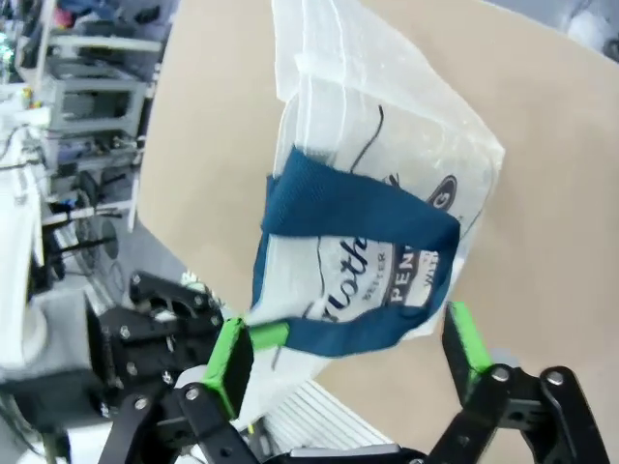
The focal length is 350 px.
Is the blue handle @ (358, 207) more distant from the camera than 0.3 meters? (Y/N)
N.
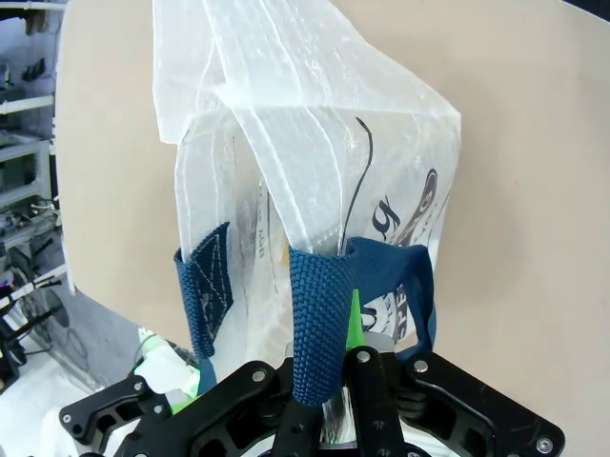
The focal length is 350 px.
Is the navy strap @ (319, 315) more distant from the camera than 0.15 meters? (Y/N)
N.
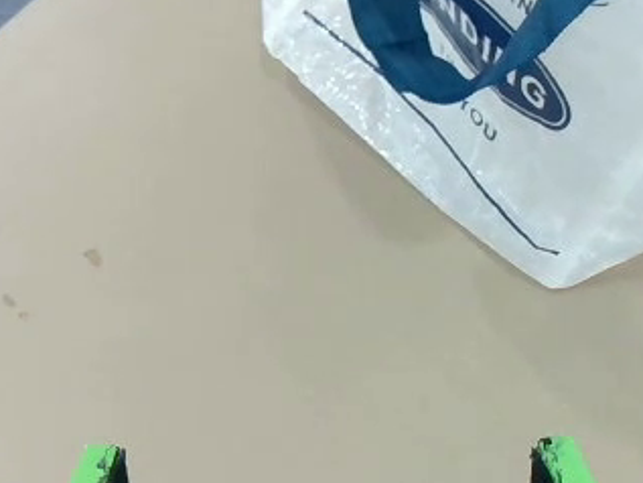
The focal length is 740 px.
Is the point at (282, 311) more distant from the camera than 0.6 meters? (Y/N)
N.
